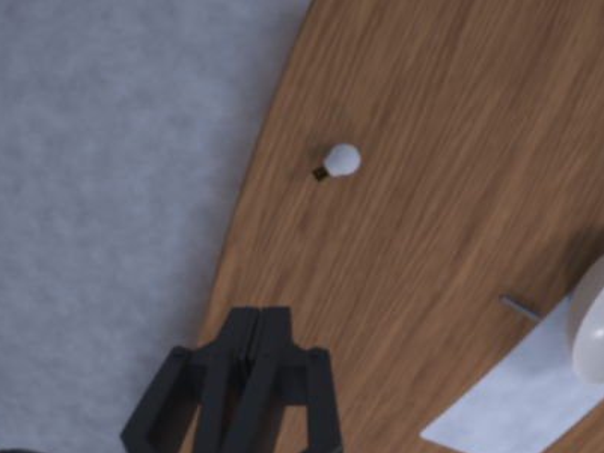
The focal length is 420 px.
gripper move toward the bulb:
3.0 cm to the right / 2.8 cm up / 15.9 cm forward.
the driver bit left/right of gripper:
Right.
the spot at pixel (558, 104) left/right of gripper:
Right.
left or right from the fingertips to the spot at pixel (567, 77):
Right.
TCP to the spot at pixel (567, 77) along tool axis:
20.7 cm.
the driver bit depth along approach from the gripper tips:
21.0 cm.
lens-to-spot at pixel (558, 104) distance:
30.8 cm.
